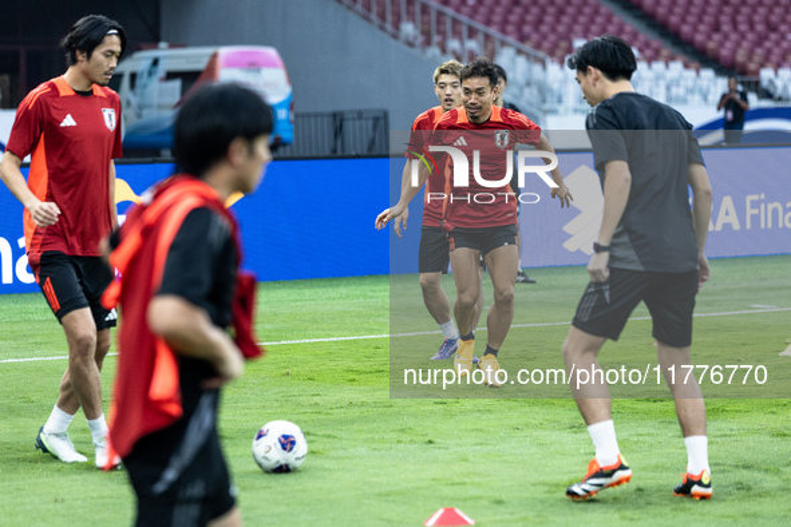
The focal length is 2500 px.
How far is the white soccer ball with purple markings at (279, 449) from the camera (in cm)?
1221.1
